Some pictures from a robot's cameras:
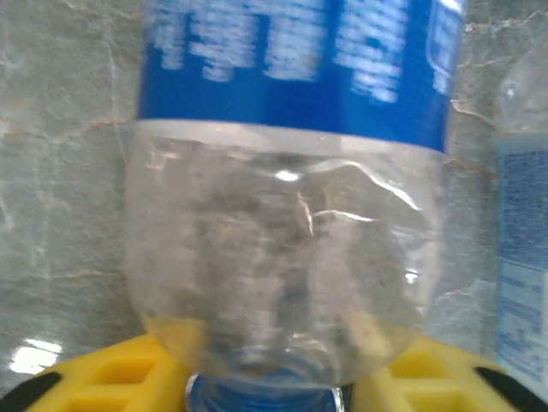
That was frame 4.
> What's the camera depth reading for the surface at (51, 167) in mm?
81 mm
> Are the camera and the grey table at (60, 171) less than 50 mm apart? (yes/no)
no
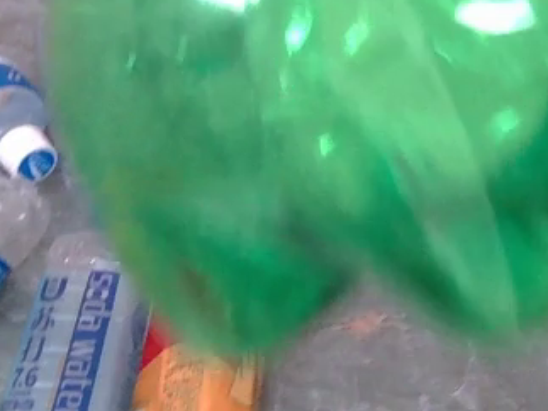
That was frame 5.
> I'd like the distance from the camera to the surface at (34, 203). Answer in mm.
396 mm
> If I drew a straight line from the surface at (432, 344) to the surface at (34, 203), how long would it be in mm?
242 mm
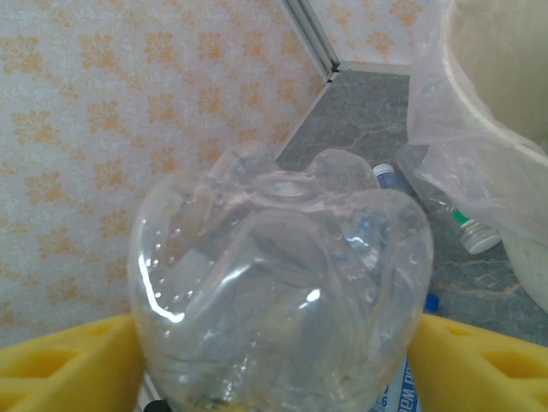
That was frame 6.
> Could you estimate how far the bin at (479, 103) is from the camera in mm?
160 mm
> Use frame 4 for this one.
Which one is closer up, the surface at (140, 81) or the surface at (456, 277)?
the surface at (140, 81)
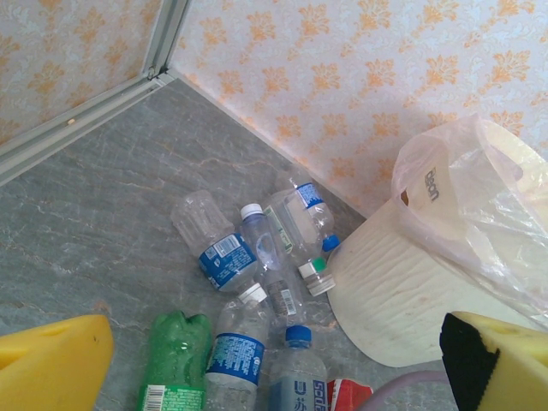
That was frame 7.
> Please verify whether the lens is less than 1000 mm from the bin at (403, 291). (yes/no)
yes
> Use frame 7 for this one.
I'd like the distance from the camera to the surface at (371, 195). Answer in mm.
721 mm
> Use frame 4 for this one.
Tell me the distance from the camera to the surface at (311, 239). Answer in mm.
63 mm
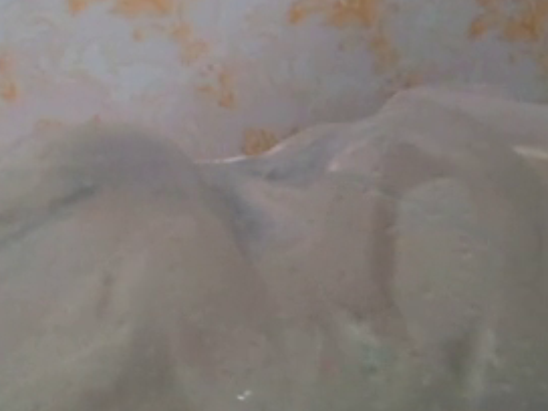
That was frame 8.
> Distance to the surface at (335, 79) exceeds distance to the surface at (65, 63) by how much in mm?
49 mm
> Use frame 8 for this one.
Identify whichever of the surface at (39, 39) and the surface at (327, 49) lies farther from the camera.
the surface at (327, 49)
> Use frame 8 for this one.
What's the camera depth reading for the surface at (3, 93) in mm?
314 mm
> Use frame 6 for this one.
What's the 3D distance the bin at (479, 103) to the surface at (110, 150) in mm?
539 mm
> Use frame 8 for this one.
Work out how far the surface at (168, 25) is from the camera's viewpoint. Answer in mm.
325 mm
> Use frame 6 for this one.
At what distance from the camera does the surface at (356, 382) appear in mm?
78 mm
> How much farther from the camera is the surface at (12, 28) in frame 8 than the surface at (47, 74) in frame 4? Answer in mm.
223 mm
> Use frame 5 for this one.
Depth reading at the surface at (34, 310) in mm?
342 mm
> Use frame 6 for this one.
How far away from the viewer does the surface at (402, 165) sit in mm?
460 mm
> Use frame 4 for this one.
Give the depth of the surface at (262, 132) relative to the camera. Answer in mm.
63 mm
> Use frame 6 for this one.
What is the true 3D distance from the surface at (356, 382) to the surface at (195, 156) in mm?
615 mm
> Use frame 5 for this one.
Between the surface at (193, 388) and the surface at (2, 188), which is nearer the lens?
the surface at (193, 388)
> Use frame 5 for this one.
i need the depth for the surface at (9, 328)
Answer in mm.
397 mm
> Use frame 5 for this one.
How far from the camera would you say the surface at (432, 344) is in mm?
376 mm
